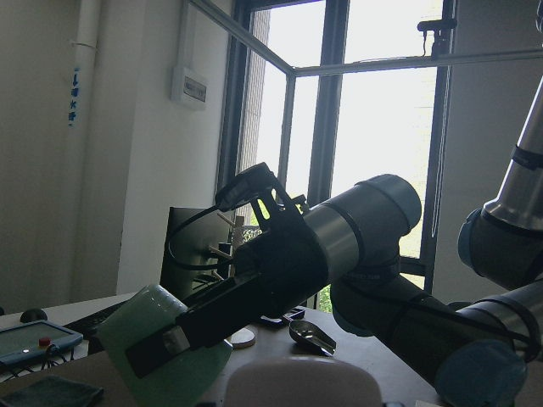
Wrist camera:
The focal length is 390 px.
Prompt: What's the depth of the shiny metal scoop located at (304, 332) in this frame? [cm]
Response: 109.5

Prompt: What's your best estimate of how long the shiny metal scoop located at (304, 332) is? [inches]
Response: 5.8

